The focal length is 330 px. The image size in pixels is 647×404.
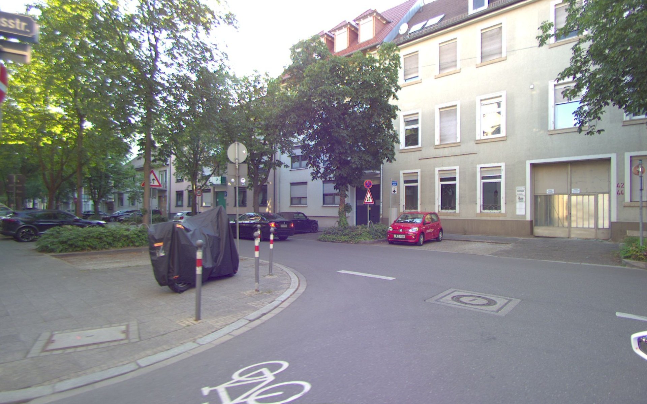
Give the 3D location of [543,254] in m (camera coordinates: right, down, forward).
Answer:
(7.45, 1.65, 11.37)

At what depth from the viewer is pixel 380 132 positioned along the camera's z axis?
53.8ft

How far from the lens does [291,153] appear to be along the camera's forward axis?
28.6 metres

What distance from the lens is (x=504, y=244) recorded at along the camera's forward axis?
1374cm

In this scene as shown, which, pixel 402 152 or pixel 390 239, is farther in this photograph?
pixel 402 152

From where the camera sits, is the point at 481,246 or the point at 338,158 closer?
the point at 481,246

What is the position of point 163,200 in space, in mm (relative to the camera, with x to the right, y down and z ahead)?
(-22164, -468, 45419)

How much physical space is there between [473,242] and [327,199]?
13.0m

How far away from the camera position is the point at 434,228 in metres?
16.3

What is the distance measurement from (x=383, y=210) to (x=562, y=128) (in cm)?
1070

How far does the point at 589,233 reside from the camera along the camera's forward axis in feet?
51.7

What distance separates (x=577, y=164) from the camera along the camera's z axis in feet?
52.9

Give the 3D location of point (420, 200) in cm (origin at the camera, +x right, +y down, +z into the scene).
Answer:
(592, -24, 2083)

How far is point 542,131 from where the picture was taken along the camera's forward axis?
16.6 m

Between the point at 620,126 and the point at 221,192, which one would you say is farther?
the point at 221,192

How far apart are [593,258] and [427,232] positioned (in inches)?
250

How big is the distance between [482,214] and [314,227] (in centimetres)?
1040

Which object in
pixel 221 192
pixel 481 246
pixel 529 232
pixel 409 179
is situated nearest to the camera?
pixel 481 246

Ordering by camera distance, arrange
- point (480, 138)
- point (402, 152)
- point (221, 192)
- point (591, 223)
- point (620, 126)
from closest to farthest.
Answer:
point (620, 126) < point (591, 223) < point (480, 138) < point (402, 152) < point (221, 192)

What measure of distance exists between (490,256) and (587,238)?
310 inches

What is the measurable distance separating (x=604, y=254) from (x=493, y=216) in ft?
23.1

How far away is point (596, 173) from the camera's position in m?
15.7

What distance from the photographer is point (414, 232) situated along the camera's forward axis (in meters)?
14.6
